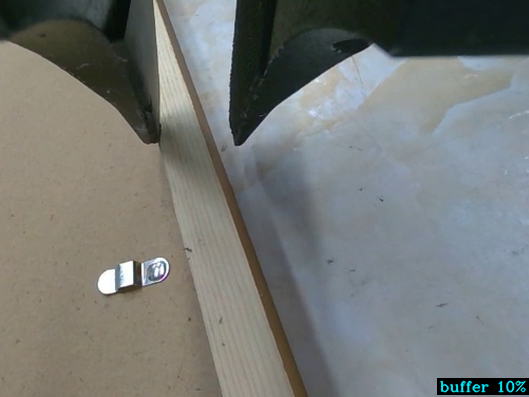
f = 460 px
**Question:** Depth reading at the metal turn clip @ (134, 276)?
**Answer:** around 13.9 cm

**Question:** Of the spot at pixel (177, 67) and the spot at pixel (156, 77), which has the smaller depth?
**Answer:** the spot at pixel (156, 77)

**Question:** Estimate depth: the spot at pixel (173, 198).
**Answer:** around 14.8 cm

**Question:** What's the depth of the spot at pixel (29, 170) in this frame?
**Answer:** around 18.0 cm

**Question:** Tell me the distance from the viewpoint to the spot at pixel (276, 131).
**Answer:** around 16.0 cm

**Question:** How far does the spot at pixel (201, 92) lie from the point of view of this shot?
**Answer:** around 18.0 cm

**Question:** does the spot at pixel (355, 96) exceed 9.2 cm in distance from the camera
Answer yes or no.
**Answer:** yes

